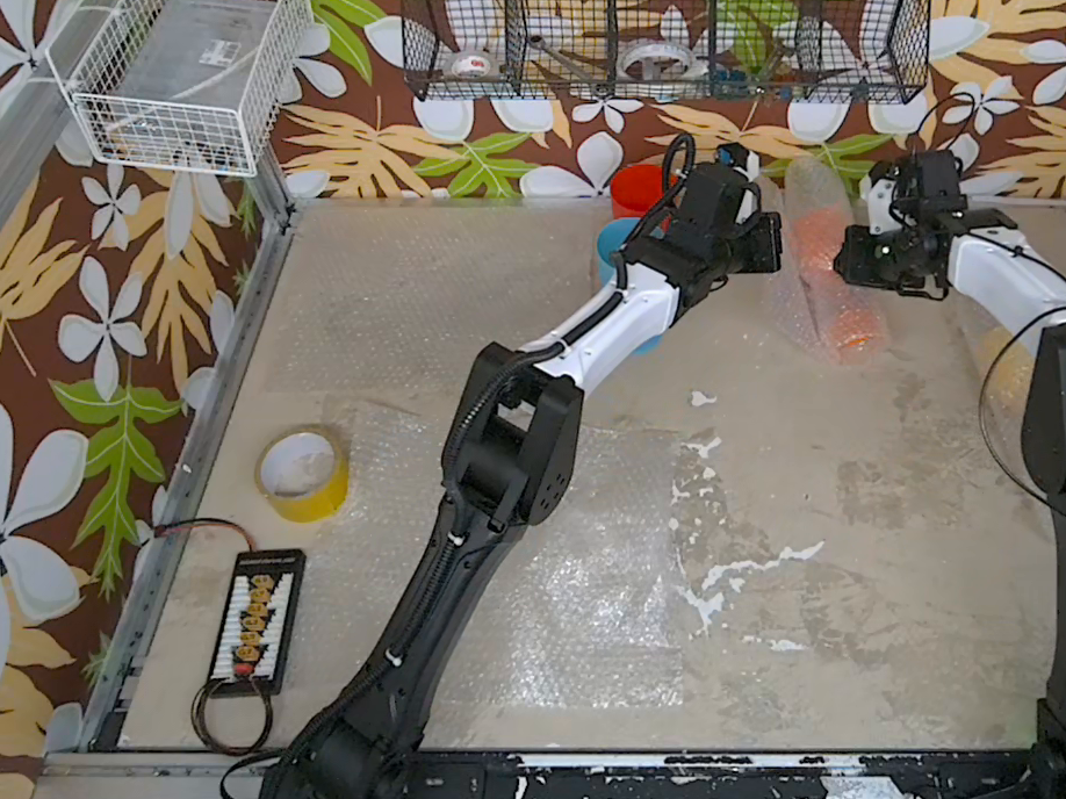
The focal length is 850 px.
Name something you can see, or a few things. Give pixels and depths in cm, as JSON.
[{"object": "black wire basket", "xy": [553, 5], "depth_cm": 101.9}, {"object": "white wire basket", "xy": [186, 56], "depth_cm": 87.5}, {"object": "white tape roll in basket", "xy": [654, 49], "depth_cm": 100.0}]
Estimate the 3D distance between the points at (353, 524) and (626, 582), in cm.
30.2
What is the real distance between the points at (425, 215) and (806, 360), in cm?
57.5
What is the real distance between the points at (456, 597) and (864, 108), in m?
0.813
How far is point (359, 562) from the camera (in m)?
0.892
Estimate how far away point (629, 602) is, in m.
0.858
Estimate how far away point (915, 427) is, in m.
1.004
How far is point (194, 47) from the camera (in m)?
0.881
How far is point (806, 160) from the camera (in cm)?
118.2
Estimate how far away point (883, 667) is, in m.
0.837
